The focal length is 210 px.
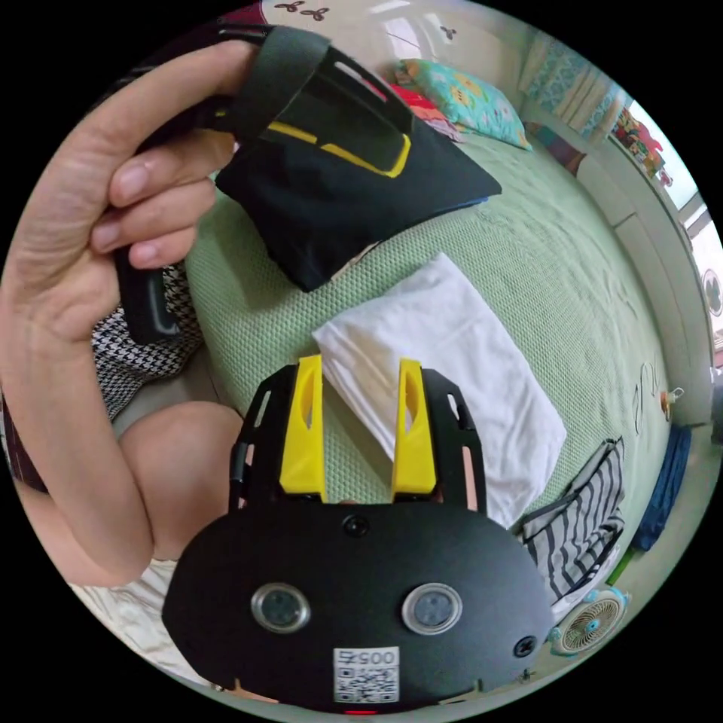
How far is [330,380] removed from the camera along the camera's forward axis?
7.83 inches

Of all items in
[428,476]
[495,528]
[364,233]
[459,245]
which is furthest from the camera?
[459,245]

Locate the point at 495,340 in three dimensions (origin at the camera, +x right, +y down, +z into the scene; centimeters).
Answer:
(13.9, -2.6, 19.6)

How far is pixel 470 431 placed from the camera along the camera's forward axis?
7.6 centimetres

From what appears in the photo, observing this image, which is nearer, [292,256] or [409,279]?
[292,256]

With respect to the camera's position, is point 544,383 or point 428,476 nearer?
point 428,476

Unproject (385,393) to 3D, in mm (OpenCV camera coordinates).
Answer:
(21, 27, 197)

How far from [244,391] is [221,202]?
1.015ft

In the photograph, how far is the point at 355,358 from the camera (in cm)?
19.8

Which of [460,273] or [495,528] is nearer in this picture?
[495,528]

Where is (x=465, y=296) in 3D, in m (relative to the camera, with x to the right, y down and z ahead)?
(0.108, -0.072, 0.200)

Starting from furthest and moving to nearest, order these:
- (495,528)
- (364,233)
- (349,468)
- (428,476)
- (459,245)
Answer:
(459,245)
(349,468)
(364,233)
(428,476)
(495,528)

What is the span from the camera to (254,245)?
22.6 centimetres

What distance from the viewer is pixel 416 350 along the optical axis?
7.78 inches

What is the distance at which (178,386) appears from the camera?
0.597 meters

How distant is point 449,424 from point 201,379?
802 mm

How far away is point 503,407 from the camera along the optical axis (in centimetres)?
18.3

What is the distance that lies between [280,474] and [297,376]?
4.9 cm

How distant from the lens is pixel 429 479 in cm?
6.1

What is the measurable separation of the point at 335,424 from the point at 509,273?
29.7 centimetres

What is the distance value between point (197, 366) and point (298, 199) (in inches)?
27.87

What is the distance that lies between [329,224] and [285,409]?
0.165m

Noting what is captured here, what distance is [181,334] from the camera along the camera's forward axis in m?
0.465
